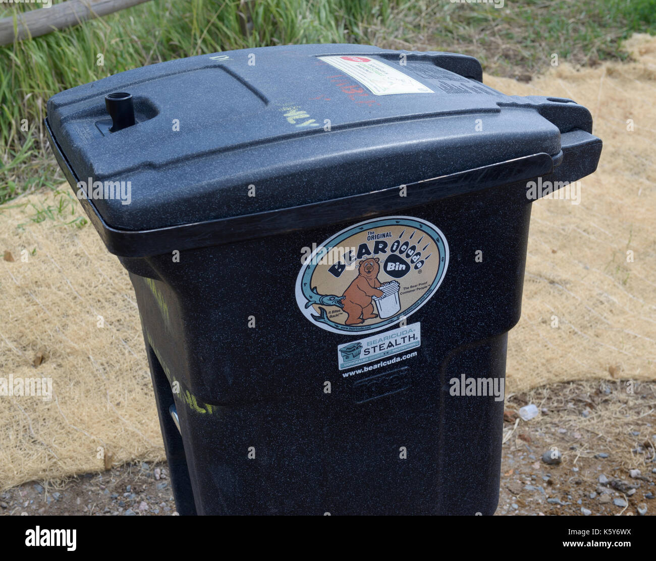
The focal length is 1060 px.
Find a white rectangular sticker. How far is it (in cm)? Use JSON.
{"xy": [377, 74], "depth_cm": 174.0}
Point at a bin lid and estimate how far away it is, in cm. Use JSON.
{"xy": [290, 131], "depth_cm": 152.9}
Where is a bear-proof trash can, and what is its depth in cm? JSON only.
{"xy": [321, 264], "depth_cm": 157.5}
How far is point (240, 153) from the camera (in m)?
1.50
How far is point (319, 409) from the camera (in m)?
1.70
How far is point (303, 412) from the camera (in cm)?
169.4
